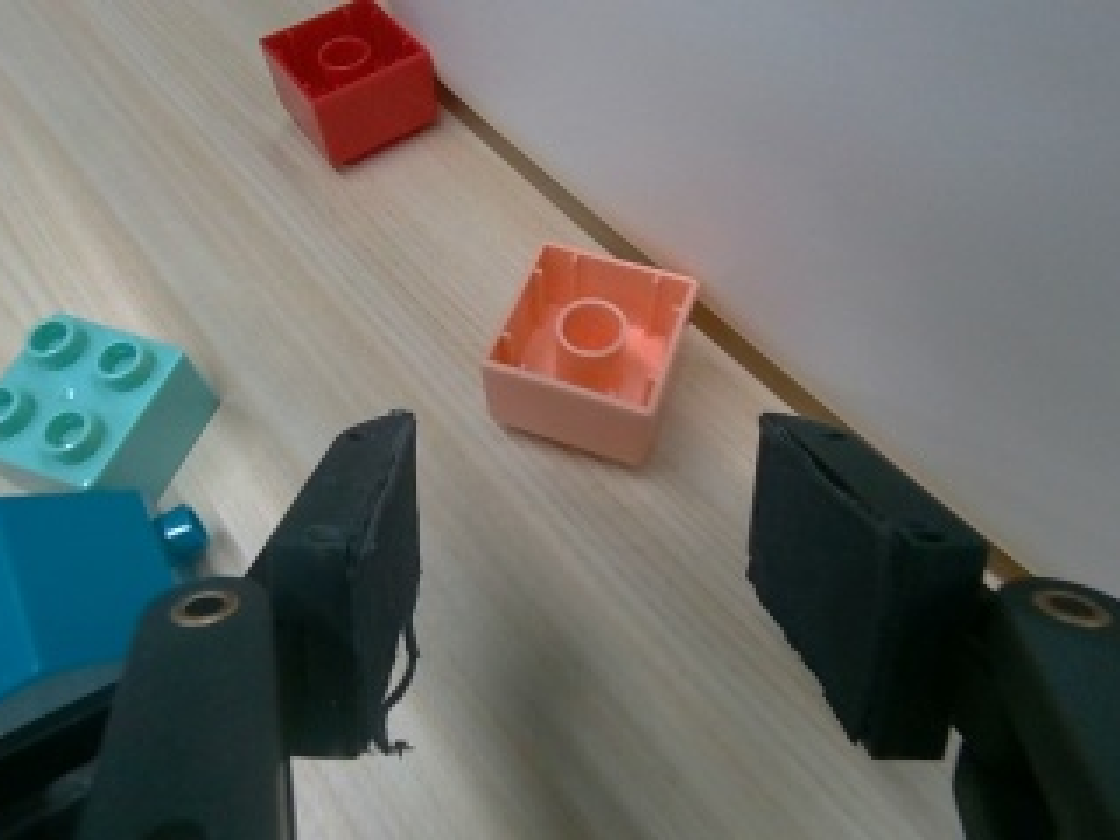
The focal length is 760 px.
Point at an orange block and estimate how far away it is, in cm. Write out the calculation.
Location: (575, 372)
Edge pixels: (557, 440), (610, 262)
Apparent size = sqrt((610 - 557)^2 + (440 - 262)^2) = 186 px
True size ≈ 3.5 cm
Distance = focal length * true size / apparent size = 760 * 3.5 / 186 = 14.3 cm
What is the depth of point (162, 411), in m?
0.144
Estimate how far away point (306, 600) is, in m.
0.070
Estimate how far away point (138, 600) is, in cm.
12.0
